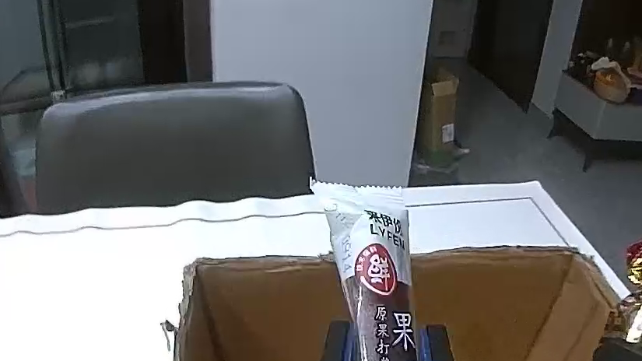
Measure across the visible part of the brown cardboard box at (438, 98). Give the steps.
Real span ≈ 28.9 cm
Endpoints: (435, 157), (440, 67)
Span in the image = sqrt((440 - 435)^2 + (157 - 67)^2) = 90 px
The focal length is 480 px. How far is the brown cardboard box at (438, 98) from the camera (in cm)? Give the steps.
Depth = focal length * real span / span in the image = 480 * 28.9 / 90 = 154.1 cm
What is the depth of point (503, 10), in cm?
289.9
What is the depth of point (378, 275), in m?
0.123
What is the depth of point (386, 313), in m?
0.117
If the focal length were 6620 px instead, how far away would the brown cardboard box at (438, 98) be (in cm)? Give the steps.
Depth = focal length * real span / span in the image = 6620 * 28.9 / 90 = 2125.8 cm
